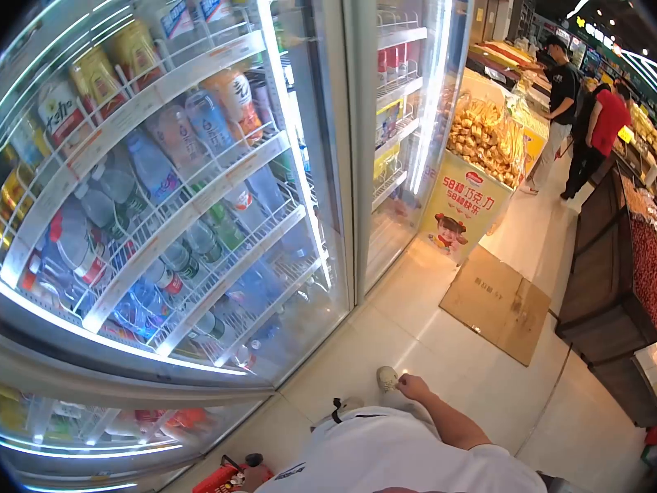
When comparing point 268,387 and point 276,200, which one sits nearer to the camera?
point 276,200

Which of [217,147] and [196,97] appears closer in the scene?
[196,97]

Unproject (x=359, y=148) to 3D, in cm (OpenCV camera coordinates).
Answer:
(6.2, -20.0, 48.7)

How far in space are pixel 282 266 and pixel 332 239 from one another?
1.284 ft

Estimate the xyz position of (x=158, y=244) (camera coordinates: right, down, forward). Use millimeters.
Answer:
(-334, -5, 416)

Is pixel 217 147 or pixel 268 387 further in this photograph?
pixel 268 387

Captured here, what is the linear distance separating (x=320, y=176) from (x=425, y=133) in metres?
0.74

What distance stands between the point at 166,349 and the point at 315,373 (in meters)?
1.06

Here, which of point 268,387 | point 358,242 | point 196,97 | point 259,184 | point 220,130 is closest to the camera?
point 196,97

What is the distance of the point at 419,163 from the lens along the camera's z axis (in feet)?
3.84

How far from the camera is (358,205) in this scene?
0.65 metres

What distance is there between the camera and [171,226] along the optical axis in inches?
16.55

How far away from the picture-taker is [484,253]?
5.084ft

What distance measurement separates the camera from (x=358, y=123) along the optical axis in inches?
17.06

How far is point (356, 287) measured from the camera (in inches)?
44.09

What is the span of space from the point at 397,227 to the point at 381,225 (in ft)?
0.55

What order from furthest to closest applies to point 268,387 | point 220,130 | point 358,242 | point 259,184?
1. point 268,387
2. point 358,242
3. point 259,184
4. point 220,130

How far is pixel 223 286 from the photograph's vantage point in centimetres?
65.4

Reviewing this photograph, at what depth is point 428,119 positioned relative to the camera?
93.3 cm

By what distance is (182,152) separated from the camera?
0.42m

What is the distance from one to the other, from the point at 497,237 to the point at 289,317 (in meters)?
1.91

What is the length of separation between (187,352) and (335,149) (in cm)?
94.9

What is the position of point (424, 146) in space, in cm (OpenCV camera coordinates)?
(45.4, -47.8, 107.1)
